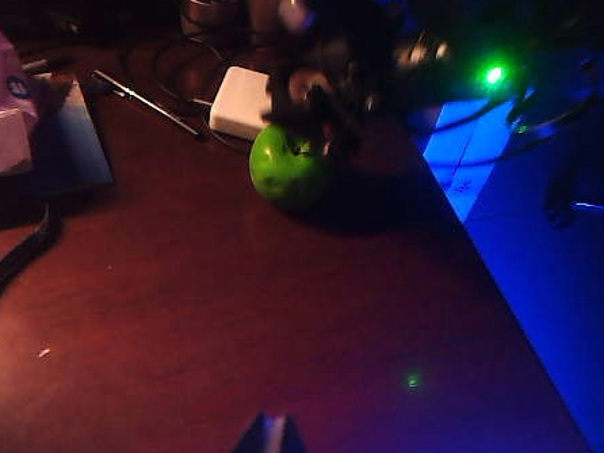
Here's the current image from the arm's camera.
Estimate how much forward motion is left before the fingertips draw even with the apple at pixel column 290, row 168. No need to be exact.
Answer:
Approximately 0.40 meters.
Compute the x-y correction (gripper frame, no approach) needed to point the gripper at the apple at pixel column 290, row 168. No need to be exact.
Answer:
Left by 0.03 meters, down by 0.17 meters.
